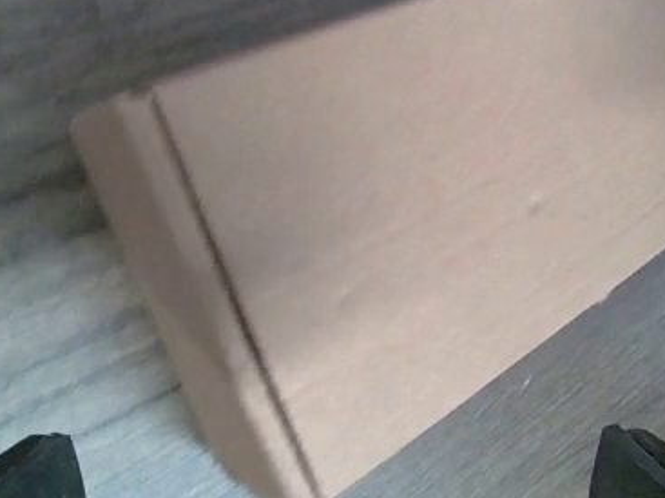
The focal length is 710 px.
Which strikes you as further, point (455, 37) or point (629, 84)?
point (629, 84)

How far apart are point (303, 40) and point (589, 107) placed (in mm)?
87

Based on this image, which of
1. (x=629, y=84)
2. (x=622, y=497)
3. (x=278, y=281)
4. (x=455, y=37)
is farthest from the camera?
(x=629, y=84)

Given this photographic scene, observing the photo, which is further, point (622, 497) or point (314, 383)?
point (314, 383)

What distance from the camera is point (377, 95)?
0.150 metres

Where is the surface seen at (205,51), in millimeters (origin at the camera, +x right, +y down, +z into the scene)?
(-33, -52, 184)

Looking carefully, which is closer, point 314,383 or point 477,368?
point 314,383

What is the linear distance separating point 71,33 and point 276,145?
66mm

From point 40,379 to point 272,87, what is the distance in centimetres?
8.8

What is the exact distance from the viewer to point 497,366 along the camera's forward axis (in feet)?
0.560

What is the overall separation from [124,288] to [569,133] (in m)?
0.120

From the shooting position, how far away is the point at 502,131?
16.9 cm

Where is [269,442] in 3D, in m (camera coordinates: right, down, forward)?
(-0.012, 0.038, 0.142)

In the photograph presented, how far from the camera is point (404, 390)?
6.15 inches

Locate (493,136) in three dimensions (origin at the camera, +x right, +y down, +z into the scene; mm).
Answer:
(38, -27, 168)

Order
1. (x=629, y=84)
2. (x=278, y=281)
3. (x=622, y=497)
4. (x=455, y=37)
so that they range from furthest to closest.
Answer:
1. (x=629, y=84)
2. (x=455, y=37)
3. (x=278, y=281)
4. (x=622, y=497)

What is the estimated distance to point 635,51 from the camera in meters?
0.195

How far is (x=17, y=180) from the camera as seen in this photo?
6.36 inches

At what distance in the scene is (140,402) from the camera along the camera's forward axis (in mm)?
179

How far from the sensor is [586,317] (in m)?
0.266

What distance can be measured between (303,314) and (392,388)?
0.092 ft

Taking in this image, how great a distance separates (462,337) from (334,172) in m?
0.050

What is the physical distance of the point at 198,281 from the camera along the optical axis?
13.3 centimetres
